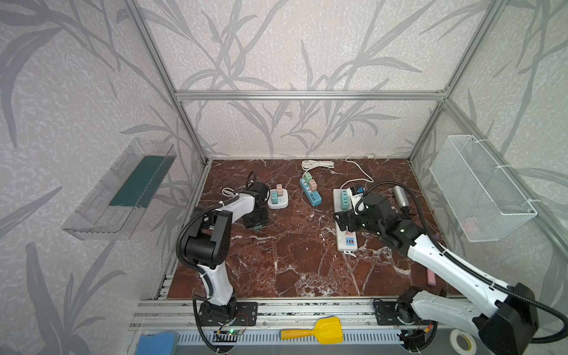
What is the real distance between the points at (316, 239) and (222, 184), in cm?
56.5
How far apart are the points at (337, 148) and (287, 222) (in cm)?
52.8
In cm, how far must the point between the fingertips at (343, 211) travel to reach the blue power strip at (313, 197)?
26.2
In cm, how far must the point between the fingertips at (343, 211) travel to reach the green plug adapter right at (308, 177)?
31.7
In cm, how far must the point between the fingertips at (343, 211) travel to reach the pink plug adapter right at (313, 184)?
26.9
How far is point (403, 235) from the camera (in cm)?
54.9
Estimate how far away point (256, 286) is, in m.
0.82
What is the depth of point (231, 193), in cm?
107.2
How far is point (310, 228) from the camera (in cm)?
97.5
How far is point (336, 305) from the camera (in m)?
0.79
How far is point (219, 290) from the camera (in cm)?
59.6
